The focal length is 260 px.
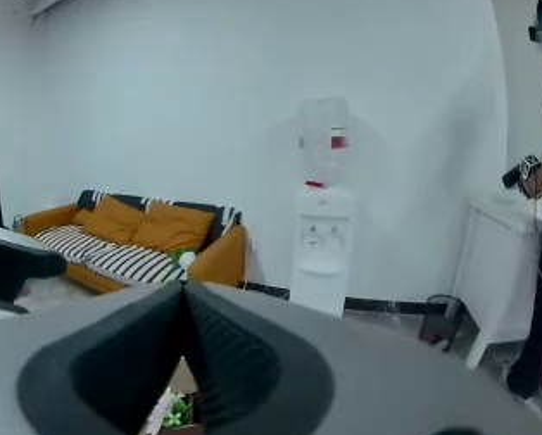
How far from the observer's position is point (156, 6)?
4.956 feet

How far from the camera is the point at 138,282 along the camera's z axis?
138.7cm

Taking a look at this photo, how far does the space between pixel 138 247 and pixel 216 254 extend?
66.5 cm

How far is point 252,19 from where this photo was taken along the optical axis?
57.68 inches

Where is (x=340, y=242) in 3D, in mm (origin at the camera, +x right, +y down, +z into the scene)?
(375, 137, 1488)

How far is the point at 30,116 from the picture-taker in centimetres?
196.4

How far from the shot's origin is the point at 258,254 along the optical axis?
197.4 cm

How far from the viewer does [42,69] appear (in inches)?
74.48

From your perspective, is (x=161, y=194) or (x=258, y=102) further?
(x=161, y=194)

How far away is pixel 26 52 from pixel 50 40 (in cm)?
34.3

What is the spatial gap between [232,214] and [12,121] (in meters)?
2.639

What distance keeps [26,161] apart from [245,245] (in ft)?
8.671

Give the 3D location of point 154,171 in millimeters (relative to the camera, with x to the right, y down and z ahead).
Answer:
(-932, -352, 1951)

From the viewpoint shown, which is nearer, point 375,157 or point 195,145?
point 375,157

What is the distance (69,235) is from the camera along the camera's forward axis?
1.760 m

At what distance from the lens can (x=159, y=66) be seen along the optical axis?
1.671m

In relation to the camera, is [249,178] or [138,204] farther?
[138,204]

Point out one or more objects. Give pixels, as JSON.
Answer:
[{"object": "dark container", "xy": [175, 416]}, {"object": "water dispenser", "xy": [321, 216]}]
